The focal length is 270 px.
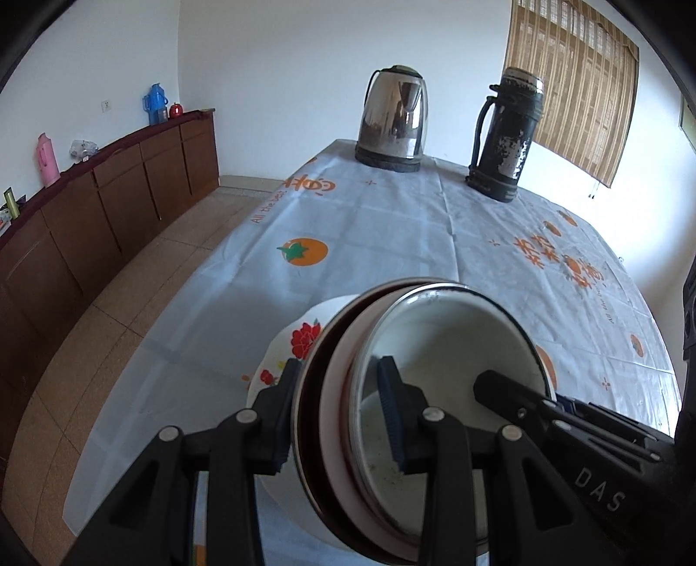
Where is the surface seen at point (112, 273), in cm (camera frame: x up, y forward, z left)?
(16.3, 129.4, 152.8)

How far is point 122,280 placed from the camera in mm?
1319

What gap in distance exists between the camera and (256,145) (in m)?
1.867

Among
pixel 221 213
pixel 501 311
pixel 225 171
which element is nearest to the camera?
pixel 501 311

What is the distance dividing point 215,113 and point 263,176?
0.766 metres

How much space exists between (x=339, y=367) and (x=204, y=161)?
2452mm

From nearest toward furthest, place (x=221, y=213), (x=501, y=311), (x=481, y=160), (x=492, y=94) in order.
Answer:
1. (x=501, y=311)
2. (x=481, y=160)
3. (x=492, y=94)
4. (x=221, y=213)

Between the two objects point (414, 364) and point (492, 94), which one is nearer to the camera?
point (414, 364)

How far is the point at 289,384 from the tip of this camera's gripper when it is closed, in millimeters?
41

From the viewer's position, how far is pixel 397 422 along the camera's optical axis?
80 millimetres

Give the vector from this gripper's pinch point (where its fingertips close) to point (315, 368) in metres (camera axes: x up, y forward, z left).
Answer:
(0.011, -0.045, 0.008)

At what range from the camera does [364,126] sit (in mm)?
506

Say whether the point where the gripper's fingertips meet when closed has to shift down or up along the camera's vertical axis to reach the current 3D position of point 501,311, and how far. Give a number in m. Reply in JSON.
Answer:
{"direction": "up", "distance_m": 0.028}

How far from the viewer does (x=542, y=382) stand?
99mm

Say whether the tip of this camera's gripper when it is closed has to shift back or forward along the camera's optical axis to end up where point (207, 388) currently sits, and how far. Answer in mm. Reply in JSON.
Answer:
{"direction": "forward", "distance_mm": 50}

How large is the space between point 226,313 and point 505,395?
228mm

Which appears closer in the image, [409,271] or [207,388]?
[207,388]

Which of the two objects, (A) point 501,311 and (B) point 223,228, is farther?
(B) point 223,228

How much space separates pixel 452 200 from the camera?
0.459m

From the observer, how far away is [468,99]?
4.012 ft

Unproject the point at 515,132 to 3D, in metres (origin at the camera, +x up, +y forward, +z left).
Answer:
(0.354, 0.393, -0.374)

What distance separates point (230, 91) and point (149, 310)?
1775 millimetres

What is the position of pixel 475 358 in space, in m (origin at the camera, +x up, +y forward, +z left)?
(-0.032, 0.126, -0.072)

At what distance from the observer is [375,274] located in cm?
28.7

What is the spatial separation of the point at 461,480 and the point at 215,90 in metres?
2.552

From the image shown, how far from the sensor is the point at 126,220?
1.294m

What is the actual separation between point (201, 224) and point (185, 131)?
30.97 inches
